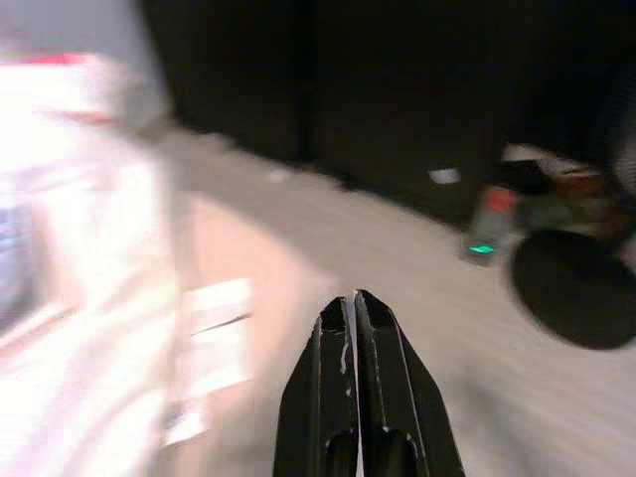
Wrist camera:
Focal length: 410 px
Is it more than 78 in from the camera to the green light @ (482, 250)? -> No
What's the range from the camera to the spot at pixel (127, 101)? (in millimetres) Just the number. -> 538
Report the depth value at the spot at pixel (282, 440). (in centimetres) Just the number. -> 7.0
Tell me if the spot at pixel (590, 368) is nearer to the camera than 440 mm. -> No
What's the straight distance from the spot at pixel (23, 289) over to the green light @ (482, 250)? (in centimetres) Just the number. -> 85.6
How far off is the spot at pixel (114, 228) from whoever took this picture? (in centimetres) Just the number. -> 36.8
